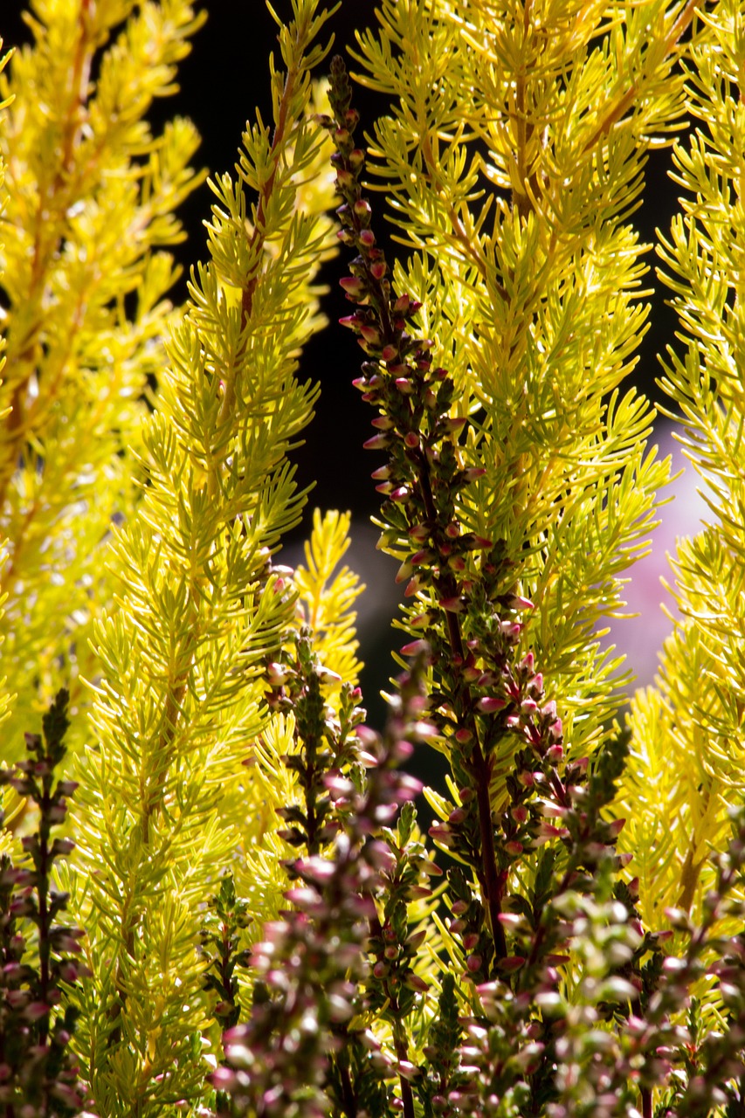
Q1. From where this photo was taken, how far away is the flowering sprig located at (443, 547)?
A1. 28.1 cm

